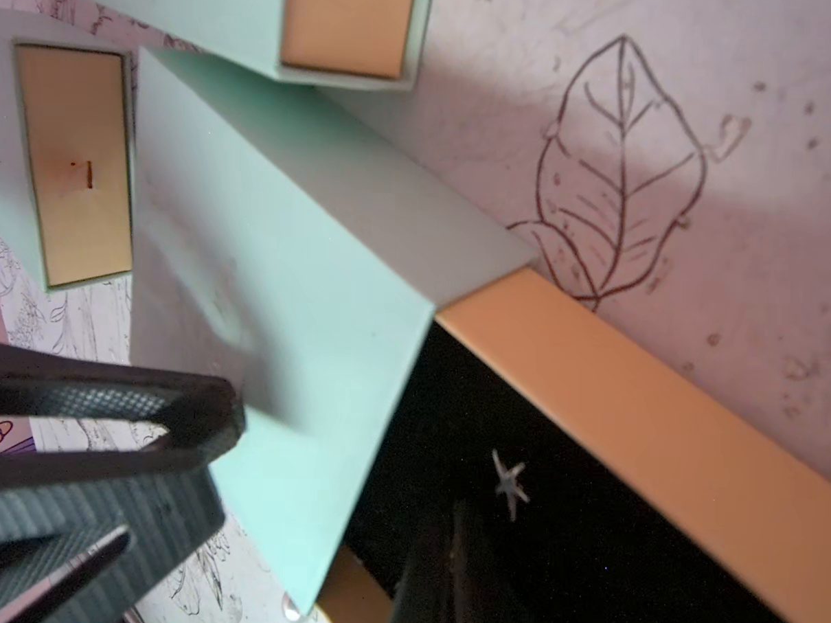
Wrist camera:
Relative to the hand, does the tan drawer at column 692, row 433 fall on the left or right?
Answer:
Right
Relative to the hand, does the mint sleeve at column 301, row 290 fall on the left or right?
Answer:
Left
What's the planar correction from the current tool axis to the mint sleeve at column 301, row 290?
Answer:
Left: 0.028 m, up: 0.046 m
